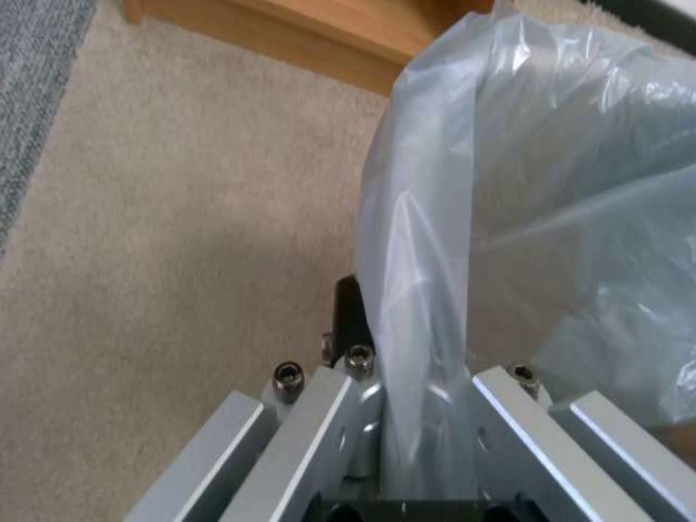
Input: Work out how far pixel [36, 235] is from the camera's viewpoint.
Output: 30.4 centimeters
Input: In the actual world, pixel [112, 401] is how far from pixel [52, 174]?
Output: 17.1 centimeters
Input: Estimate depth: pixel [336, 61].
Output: 43.2 centimeters
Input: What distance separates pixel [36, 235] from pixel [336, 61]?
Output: 33.0 centimeters
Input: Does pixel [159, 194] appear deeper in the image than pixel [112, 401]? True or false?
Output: True
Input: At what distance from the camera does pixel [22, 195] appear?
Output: 31.1 centimeters
